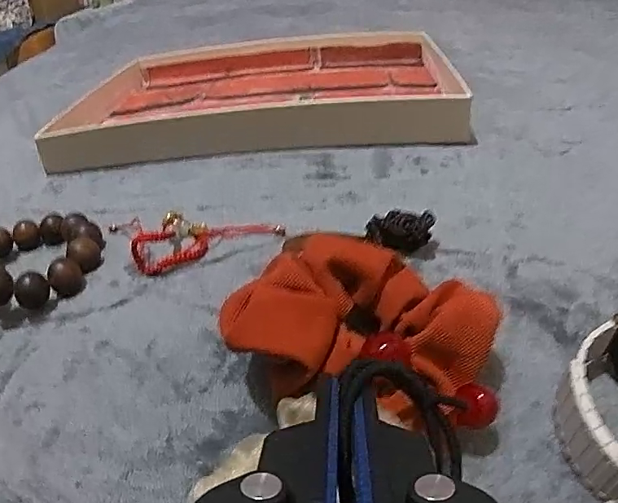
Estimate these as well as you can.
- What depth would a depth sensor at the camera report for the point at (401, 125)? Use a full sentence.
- The picture puts the point at (401, 125) at a depth of 12.8 inches.
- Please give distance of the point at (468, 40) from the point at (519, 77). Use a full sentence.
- The vector from the point at (468, 40) to the point at (519, 77) has a length of 6.3 inches.
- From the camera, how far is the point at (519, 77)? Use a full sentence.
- Along the camera's viewing axis, the point at (519, 77) is 18.3 inches out.
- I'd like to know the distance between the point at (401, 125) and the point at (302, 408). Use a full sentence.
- The distance from the point at (401, 125) to the point at (302, 408) is 9.0 inches.
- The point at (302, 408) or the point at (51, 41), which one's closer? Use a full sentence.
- Of the point at (51, 41) and the point at (302, 408), the lower depth value goes to the point at (302, 408).
